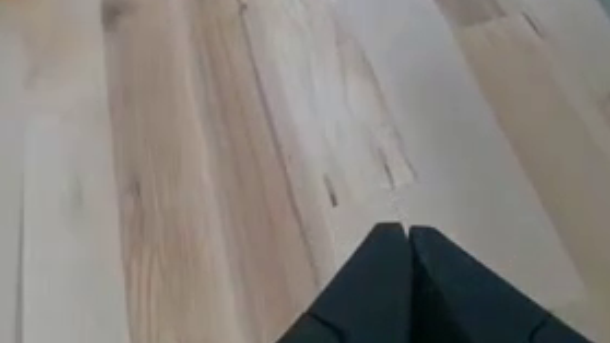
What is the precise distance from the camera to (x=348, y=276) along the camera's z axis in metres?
0.085

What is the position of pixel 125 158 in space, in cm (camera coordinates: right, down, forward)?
(-8.3, -0.6, 33.5)

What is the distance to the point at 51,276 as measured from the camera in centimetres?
30.6

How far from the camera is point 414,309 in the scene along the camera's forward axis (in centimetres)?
8.5

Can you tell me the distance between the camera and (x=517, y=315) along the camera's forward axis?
0.238ft

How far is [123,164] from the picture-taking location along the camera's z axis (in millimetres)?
333

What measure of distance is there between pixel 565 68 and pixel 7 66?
28.6cm

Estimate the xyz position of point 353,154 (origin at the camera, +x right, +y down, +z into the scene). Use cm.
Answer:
(2.2, -0.8, 31.5)

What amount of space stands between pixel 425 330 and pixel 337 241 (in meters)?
0.207

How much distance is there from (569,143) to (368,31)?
0.115 metres

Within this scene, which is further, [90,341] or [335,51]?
[335,51]

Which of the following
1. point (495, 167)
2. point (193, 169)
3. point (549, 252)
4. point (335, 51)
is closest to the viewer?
point (549, 252)

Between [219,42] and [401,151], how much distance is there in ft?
0.391

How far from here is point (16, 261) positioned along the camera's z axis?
1.027 ft

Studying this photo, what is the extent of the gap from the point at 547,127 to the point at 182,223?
0.538 feet

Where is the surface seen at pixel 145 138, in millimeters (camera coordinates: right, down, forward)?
(-75, -16, 340)

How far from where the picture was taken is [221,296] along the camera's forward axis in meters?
0.287

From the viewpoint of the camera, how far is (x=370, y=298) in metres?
0.078

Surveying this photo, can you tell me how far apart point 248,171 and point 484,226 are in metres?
0.106

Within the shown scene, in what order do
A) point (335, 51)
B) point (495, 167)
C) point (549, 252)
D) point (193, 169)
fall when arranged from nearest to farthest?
point (549, 252) → point (495, 167) → point (193, 169) → point (335, 51)

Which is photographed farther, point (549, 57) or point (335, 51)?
point (335, 51)

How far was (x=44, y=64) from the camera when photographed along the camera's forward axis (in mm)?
380
